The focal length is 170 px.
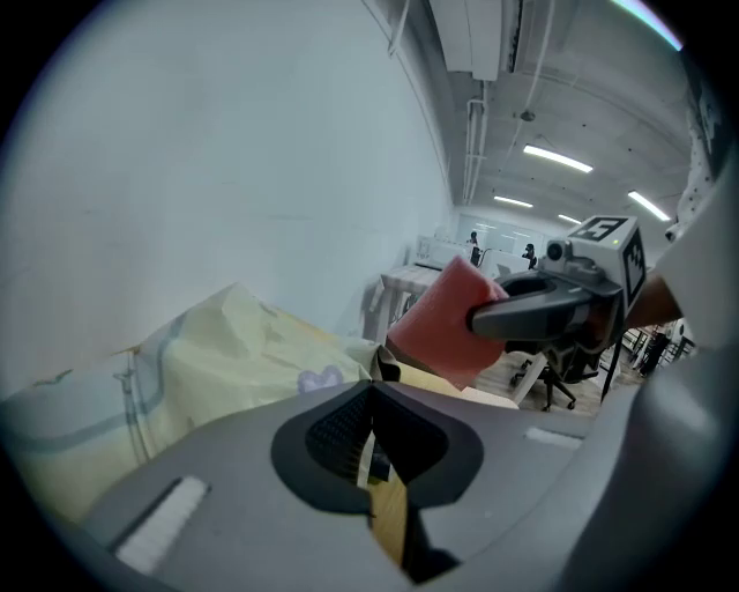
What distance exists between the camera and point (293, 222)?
454 mm

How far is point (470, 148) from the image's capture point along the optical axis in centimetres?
213.3

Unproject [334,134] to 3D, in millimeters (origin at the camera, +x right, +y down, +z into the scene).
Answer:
(-121, -539, 459)

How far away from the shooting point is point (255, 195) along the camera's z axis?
0.334 metres

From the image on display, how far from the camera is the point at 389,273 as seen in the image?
2.992ft

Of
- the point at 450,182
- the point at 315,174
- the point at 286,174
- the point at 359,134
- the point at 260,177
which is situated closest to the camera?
the point at 260,177

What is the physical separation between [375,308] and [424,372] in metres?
0.668

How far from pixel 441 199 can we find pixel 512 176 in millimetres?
3743

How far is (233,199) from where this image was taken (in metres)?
0.293

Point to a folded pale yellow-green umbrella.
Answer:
(195, 359)

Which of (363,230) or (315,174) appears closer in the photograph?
(315,174)

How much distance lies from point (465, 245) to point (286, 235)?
1.234 metres

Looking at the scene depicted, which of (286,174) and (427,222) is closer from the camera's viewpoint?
(286,174)

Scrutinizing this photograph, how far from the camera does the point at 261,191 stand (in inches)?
13.48

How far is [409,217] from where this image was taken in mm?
1319

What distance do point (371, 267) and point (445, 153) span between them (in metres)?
2.654

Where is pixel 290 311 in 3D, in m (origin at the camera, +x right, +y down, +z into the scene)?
(-0.258, 0.056, 0.533)

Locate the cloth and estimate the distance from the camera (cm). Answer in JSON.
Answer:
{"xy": [446, 319], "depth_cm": 13.0}

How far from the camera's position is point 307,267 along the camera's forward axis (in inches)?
21.71
